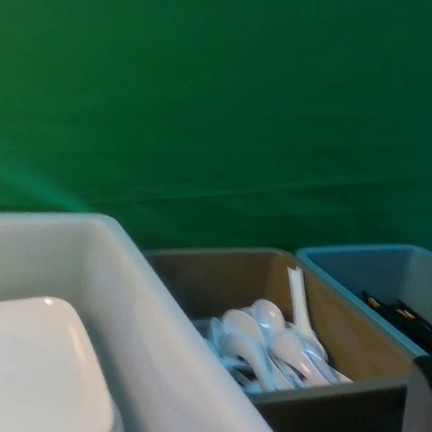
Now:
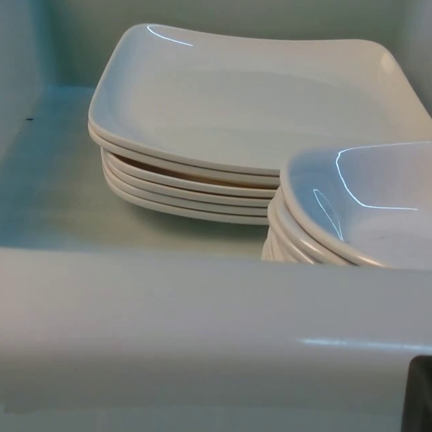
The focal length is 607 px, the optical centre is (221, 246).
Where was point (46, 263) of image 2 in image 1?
out of view
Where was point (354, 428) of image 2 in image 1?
out of view
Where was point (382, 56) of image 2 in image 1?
[68, 316]
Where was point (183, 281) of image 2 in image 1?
out of view
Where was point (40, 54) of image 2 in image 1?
out of view
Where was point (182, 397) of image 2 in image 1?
out of view
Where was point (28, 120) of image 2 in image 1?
out of view
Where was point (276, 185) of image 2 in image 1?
out of view
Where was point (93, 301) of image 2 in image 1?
out of view
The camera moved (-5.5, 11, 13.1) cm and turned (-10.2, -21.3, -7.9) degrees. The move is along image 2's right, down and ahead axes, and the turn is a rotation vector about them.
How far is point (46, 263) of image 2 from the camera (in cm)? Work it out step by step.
Same point in image 1: out of view, so can't triangulate
Estimated depth ≈ 12.9 cm
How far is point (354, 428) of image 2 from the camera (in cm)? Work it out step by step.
Same point in image 1: out of view, so can't triangulate
Estimated depth ≈ 12.9 cm
